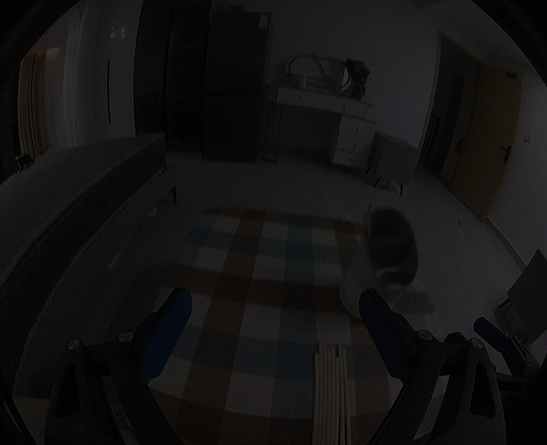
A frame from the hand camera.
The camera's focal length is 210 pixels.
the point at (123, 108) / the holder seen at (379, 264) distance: 251 cm
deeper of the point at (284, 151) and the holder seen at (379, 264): the point at (284, 151)
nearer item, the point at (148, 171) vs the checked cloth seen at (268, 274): the checked cloth seen at (268, 274)
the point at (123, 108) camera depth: 159 cm
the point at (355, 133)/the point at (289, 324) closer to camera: the point at (289, 324)
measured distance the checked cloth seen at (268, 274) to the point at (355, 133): 171 cm
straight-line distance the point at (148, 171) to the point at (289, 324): 94 cm
